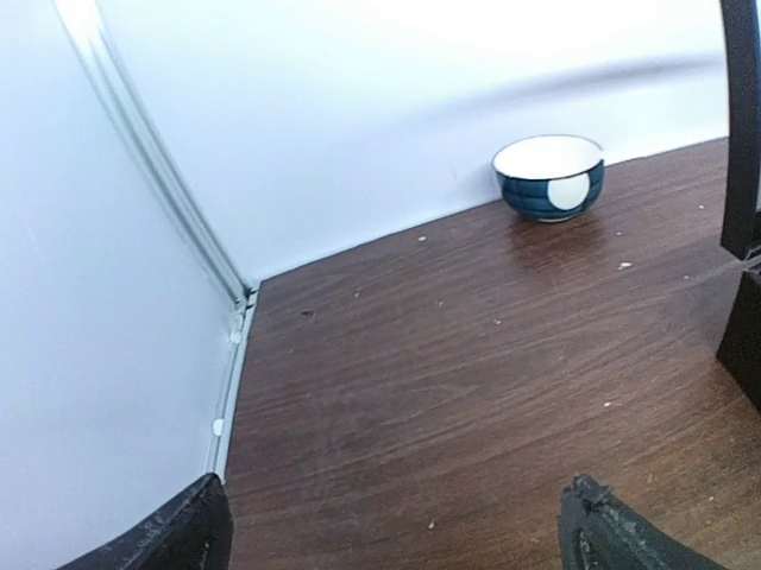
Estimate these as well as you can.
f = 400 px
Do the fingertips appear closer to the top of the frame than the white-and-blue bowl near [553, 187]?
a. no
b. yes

a

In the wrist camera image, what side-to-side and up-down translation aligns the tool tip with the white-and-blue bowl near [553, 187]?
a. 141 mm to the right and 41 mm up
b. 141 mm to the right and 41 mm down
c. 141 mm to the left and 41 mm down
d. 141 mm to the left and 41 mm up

a

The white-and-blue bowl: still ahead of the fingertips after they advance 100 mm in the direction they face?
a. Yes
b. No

a

